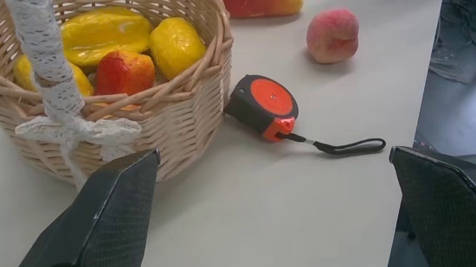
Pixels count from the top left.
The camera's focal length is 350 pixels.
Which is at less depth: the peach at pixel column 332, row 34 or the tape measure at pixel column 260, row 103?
the tape measure

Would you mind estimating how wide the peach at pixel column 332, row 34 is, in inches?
approximately 2.1 inches

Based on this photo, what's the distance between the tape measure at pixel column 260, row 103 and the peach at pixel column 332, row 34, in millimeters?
approximately 122 millimeters

